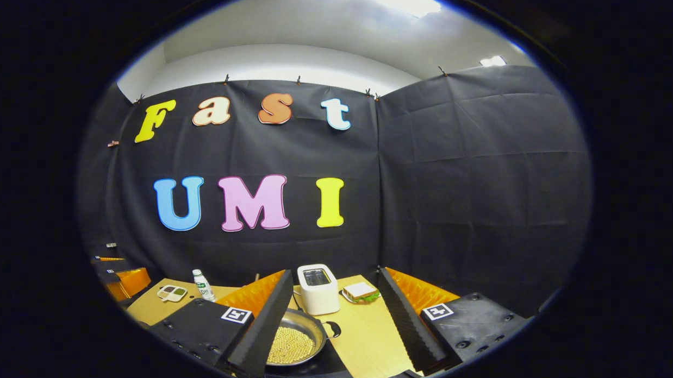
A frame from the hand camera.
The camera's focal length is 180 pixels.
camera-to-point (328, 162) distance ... 42.6 inches
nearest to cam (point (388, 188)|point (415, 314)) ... Point (415, 314)
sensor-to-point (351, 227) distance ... 42.9 inches
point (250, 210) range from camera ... 33.4 inches
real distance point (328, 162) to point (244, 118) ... 24.4 inches
